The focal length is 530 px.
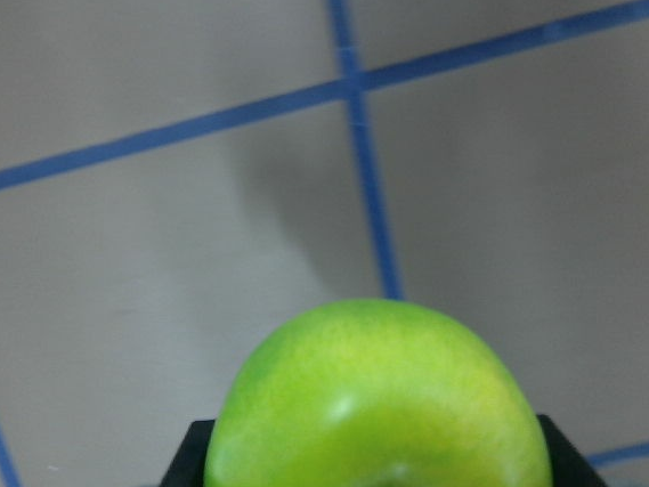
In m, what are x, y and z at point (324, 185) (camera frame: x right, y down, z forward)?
(0.000, -0.032, 0.292)

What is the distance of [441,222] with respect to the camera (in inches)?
11.72

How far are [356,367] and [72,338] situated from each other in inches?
9.48

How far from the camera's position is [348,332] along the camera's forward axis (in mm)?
142

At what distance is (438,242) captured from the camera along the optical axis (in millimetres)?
301

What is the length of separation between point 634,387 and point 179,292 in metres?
0.281

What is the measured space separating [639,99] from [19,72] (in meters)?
0.324

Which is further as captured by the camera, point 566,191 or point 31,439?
point 31,439

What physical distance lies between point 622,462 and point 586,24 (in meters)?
0.268

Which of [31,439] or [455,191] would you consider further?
[31,439]

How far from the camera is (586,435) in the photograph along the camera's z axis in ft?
1.094

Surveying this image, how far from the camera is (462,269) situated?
30.5 centimetres

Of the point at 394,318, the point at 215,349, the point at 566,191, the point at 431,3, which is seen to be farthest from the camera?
the point at 215,349

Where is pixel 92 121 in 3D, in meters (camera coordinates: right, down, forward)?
(-0.122, -0.064, 0.281)

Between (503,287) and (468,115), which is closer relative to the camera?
(468,115)

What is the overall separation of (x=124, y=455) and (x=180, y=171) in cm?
18.4

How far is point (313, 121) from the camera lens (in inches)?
11.15

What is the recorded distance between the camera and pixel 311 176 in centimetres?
29.1

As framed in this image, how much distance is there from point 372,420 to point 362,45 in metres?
0.203

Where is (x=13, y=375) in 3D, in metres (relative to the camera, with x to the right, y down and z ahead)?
(-0.186, 0.079, 0.321)

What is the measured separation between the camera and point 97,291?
307mm

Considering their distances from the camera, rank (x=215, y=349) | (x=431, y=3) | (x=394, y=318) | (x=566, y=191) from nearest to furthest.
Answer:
(x=394, y=318) < (x=431, y=3) < (x=566, y=191) < (x=215, y=349)

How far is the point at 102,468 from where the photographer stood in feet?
1.111
